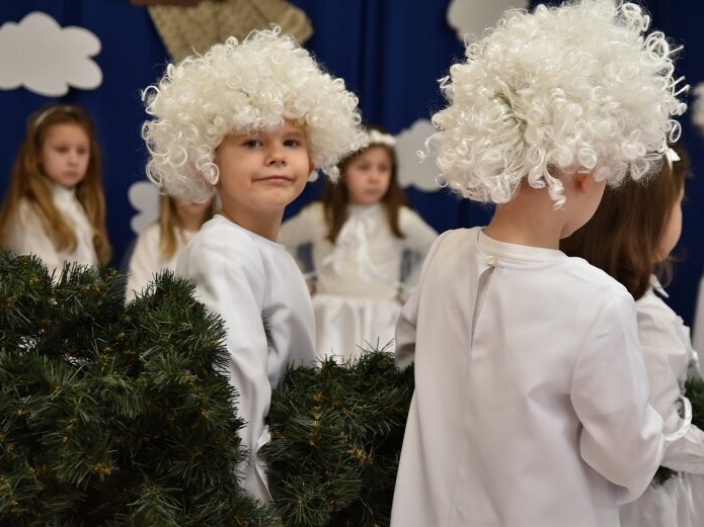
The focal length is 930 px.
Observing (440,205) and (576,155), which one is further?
(440,205)

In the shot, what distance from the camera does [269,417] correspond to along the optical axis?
182 centimetres

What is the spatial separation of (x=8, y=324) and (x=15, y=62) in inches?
147

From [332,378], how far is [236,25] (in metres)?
3.62

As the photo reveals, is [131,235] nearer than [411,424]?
No

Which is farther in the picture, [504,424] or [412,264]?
[412,264]

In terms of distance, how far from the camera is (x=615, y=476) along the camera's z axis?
160 cm

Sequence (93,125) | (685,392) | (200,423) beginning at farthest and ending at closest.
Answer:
(93,125)
(685,392)
(200,423)

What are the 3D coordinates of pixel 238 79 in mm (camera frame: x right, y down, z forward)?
(-256, -416, 2100)

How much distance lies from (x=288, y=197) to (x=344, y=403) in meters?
0.58

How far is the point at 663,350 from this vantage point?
2.02 metres

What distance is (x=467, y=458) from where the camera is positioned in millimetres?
1692

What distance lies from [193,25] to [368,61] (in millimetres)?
994

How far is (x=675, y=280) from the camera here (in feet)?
17.5

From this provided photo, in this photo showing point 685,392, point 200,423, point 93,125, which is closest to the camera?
point 200,423

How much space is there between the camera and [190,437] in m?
1.58

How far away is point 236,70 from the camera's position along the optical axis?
211 centimetres

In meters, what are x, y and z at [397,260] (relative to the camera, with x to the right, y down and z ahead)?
(0.24, -0.02, 4.81)

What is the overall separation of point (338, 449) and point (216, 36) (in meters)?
3.80

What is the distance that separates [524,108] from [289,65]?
2.46ft

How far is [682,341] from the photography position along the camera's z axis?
6.83 feet

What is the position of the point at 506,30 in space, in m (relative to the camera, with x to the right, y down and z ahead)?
(0.28, -0.42, 1.70)

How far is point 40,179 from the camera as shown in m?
4.57
